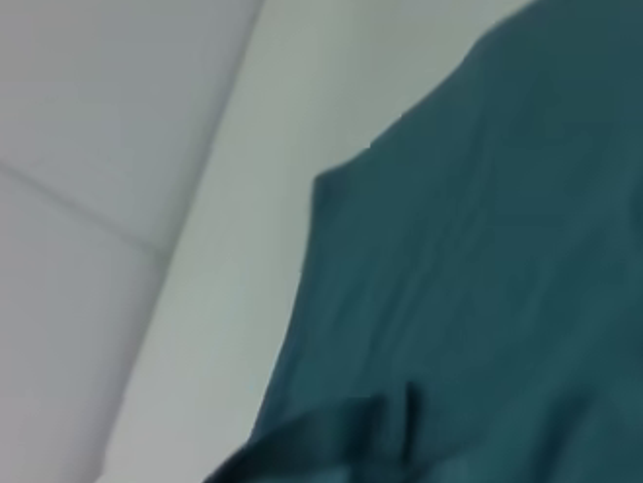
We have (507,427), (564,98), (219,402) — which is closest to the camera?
(507,427)

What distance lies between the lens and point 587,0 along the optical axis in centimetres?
62.8

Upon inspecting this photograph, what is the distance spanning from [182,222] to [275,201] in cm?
23.4

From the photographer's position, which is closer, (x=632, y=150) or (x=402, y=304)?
(x=632, y=150)

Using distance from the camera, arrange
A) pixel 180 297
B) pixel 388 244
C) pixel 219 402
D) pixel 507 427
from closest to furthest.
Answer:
1. pixel 507 427
2. pixel 388 244
3. pixel 219 402
4. pixel 180 297

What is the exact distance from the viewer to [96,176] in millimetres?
1100

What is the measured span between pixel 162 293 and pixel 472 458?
607 mm

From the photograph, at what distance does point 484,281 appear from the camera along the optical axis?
57.1 cm

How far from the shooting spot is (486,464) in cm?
48.9

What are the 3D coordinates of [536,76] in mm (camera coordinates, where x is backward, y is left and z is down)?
(-633, -116, -89)

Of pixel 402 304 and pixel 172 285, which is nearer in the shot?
pixel 402 304

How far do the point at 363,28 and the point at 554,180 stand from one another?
41.9cm

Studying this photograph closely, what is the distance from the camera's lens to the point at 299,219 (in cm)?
85.5

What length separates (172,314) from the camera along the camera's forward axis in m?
1.01

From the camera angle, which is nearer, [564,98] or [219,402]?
[564,98]

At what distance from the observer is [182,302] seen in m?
1.00

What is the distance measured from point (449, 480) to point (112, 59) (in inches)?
29.33

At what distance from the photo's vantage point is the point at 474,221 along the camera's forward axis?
24.05 inches

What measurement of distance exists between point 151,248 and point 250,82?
19.7cm

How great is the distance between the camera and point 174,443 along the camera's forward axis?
2.773ft

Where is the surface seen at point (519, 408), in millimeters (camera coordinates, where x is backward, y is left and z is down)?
(-492, -83, 70)

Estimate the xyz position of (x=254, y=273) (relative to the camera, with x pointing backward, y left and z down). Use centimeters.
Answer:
(-87.5, 5.0, 2.4)

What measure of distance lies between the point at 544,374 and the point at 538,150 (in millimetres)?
145
